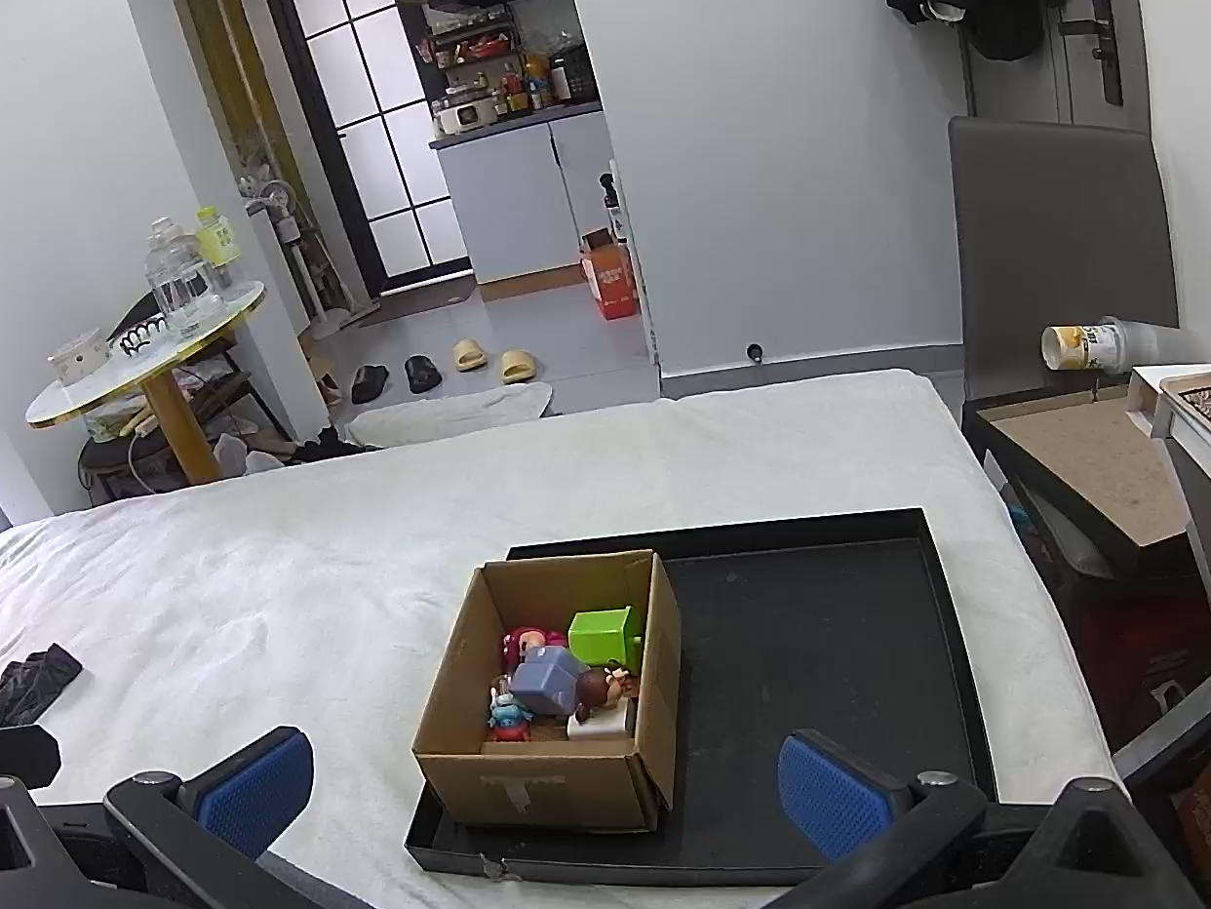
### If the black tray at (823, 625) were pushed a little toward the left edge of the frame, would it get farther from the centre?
no

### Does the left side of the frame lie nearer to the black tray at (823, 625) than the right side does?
no

